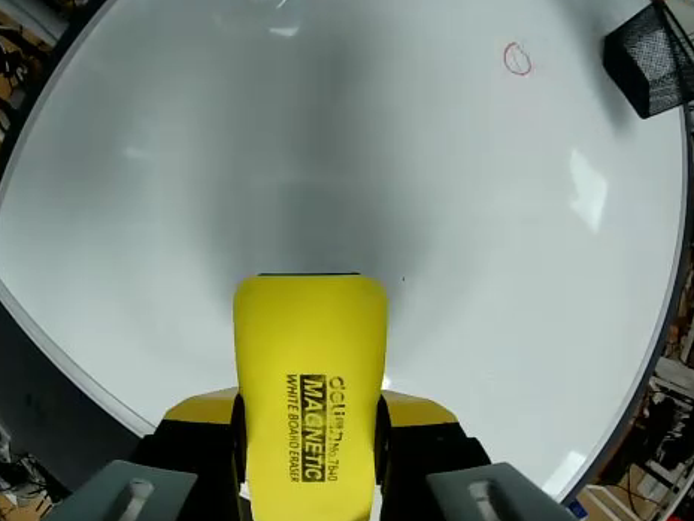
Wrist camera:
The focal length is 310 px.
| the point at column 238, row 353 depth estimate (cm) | 8.8 |
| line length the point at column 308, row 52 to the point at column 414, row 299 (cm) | 15.1 |
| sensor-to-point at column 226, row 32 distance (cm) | 14.8 |
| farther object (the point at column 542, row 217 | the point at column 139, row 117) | point at column 542, row 217 |
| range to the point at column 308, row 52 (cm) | 15.3 |
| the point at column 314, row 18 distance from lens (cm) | 15.3 |
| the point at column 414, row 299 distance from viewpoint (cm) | 16.3 |
